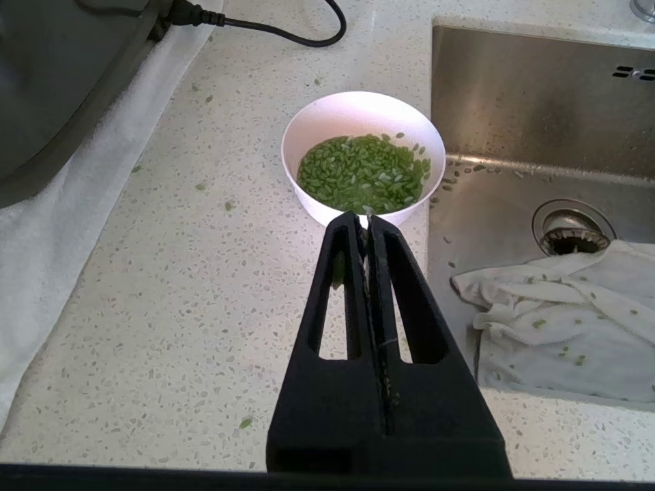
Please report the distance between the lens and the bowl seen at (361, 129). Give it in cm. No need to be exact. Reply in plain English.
The camera sees the bowl seen at (361, 129) at a depth of 38 cm.
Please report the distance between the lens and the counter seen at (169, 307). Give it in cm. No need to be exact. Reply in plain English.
The camera sees the counter seen at (169, 307) at a depth of 33 cm.
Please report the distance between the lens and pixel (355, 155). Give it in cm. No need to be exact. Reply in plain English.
The camera sees pixel (355, 155) at a depth of 37 cm.
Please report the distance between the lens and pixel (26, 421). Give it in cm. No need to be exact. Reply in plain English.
The camera sees pixel (26, 421) at a depth of 29 cm.
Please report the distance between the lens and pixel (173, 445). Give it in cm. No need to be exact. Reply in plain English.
The camera sees pixel (173, 445) at a depth of 28 cm.
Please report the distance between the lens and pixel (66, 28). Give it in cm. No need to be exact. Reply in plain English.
The camera sees pixel (66, 28) at a depth of 27 cm.
